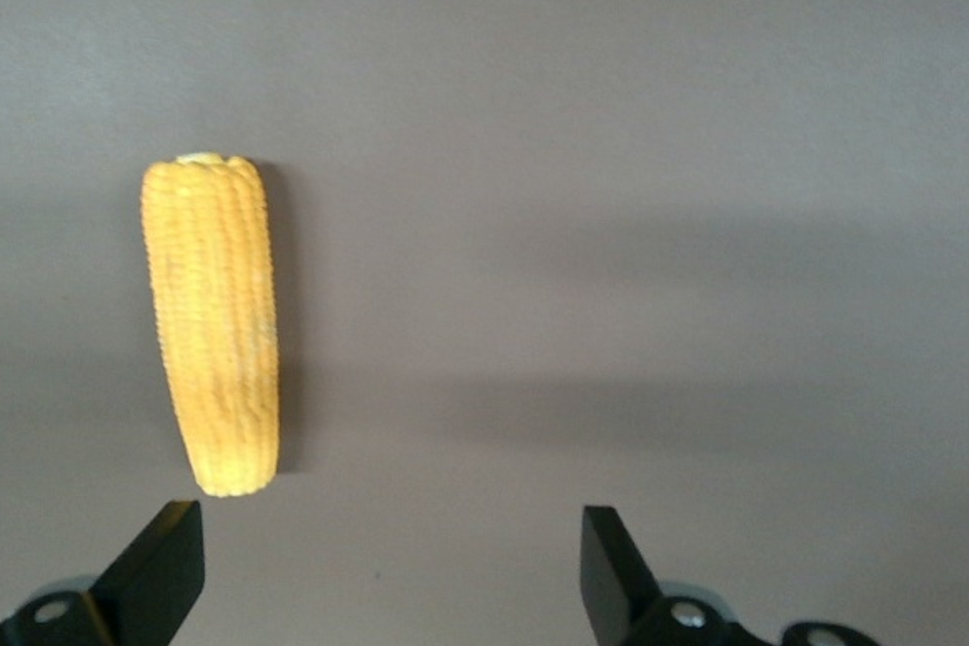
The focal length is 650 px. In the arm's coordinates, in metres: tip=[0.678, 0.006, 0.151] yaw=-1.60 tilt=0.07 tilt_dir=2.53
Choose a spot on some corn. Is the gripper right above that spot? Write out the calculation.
Corn: pixel (217, 325)
Where the gripper would land: (427, 353)
Error right in the image ≈ -0.086 m
Error up in the image ≈ 0.026 m
Image right, in the arm's axes = (cos(yaw), sin(yaw)) = (cos(-1.60), sin(-1.60)) = (-0.029, -1.000)
Image up, in the arm's axes = (-sin(yaw), cos(yaw)) = (1.000, -0.029)
Move = error right × image right + error up × image up = -0.086 × (-0.029, -1.000) + 0.026 × (1.000, -0.029) = (0.028, 0.085) m
Target = tip + move = (0.678, 0.006) + (0.028, 0.085) = (0.706, 0.091) m
Distance to move = √(0.028² + 0.085²) = 0.089 m
Lined up (within 0.02 m)? 0.089 ≥ 0.02, so no
